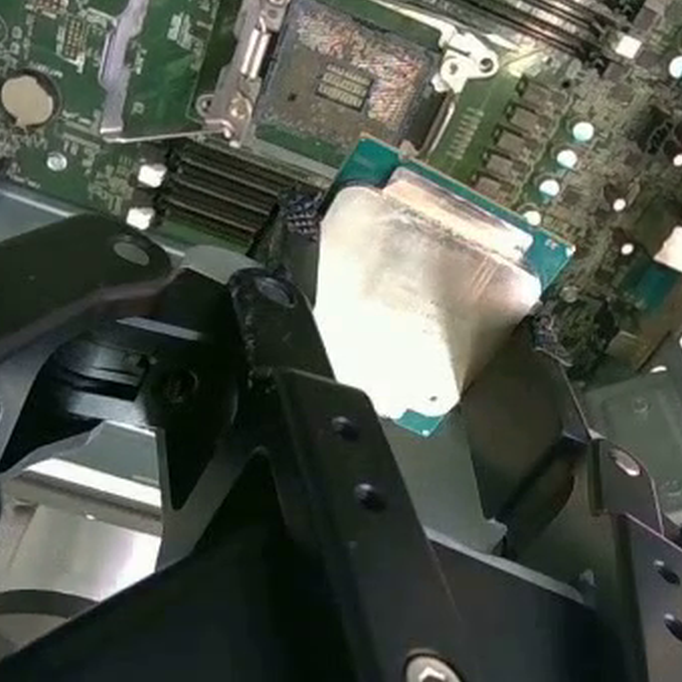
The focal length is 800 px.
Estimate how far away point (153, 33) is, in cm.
29.8
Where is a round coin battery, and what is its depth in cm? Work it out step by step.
Location: (25, 97)
Endpoints: (1, 99), (55, 99)
Size in pixels = 55 - 1 = 54 px
Physical size ≈ 2.2 cm
Depth = focal length · physical size / size in pixels = 800 · 2.2 / 54 = 32.6 cm
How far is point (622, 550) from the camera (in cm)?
9.2
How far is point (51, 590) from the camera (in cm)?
38.1
